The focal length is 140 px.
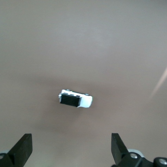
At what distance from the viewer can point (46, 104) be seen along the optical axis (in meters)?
0.572

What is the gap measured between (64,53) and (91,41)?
0.371ft

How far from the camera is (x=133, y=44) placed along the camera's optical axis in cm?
52.8

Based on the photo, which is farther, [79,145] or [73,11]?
[79,145]

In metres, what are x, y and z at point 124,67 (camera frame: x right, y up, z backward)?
(0.165, 0.065, -0.545)

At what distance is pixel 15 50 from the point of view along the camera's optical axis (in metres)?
0.526

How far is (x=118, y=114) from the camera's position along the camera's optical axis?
0.585 metres

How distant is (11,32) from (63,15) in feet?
0.687

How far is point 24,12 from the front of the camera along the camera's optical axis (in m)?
0.499

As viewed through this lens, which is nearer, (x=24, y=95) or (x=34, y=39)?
(x=34, y=39)

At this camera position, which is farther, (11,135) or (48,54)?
(11,135)

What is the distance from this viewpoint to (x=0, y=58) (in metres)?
0.531

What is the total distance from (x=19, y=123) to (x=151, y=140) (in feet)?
1.959

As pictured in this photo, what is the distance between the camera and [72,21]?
509mm

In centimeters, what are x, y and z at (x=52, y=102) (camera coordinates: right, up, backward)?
(-13.0, -8.1, -57.1)

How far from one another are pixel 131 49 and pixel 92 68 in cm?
17.0

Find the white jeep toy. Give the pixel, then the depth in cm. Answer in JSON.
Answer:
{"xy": [75, 98], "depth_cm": 52.0}

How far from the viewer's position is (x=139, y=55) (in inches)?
21.13
